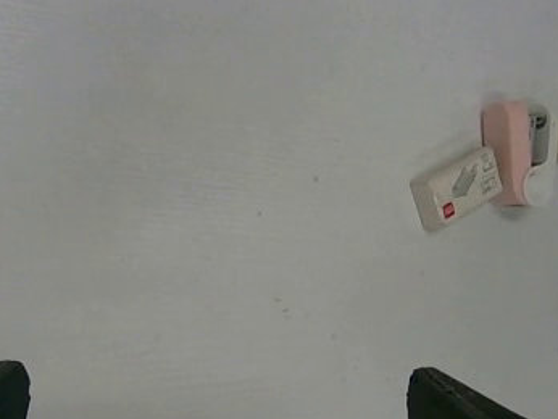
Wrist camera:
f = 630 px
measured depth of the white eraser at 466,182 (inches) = 14.5
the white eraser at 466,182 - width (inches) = 1.2
